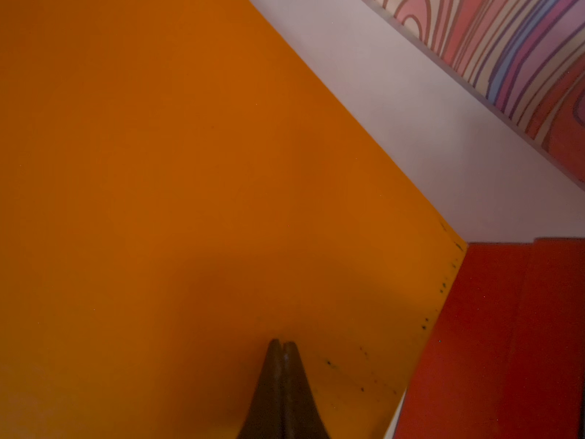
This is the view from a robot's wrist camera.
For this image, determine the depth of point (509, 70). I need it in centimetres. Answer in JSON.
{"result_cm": 33.8}
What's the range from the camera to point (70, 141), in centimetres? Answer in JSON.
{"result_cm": 7.8}
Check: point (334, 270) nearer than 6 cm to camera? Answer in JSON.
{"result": false}
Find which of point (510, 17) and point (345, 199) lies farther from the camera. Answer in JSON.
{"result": "point (510, 17)"}
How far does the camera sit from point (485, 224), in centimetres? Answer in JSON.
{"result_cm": 33.0}
